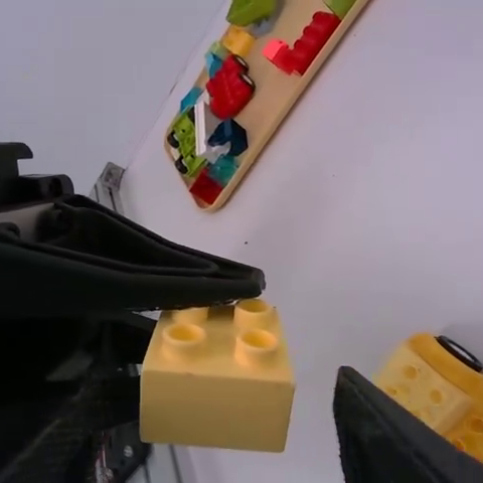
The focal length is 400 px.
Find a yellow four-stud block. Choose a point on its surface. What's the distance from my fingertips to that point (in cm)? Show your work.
Where the fingertips would meet: pixel (219, 390), depth: about 9.5 cm
Yellow four-stud block: pixel (215, 411), depth: about 8.4 cm
Forward = object depth - fingertip depth = 8.4 - 9.5 = -1.1 cm
Right of the fingertips: about -0.1 cm
Down from the fingertips: about 0.0 cm
Total distance = sqrt(forward^2 + right^2 + down^2) = sqrt((-1.1)^2 + (-0.1)^2 + 0.0^2) = 1.1 cm
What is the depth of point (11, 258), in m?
0.090
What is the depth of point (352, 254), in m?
0.313
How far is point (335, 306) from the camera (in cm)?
30.9
